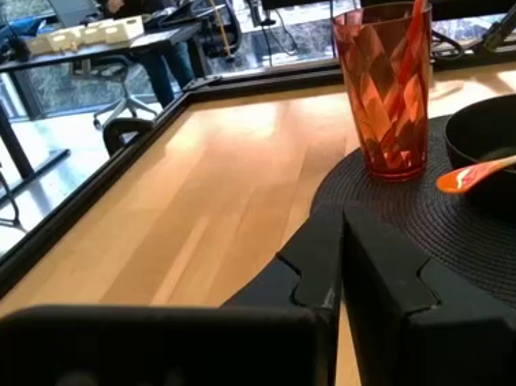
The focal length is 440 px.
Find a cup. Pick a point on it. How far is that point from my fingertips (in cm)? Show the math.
Where the fingertips would meet: at (339, 222), depth ≈ 11.0 cm
Cup: at (387, 70), depth ≈ 40.0 cm
Forward = object depth - fingertip depth = 40.0 - 11.0 = 29.0 cm
Right of the fingertips ≈ 7.0 cm
Down from the fingertips ≈ -8.7 cm
Distance = sqrt(forward^2 + right^2 + down^2) = sqrt(29.0^2 + 7.0^2 + (-8.7)^2) = 31.1 cm
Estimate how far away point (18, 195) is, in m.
2.75
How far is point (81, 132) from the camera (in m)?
3.65
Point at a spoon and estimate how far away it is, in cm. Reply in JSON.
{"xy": [460, 180], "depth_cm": 30.6}
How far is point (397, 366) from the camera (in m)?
0.06
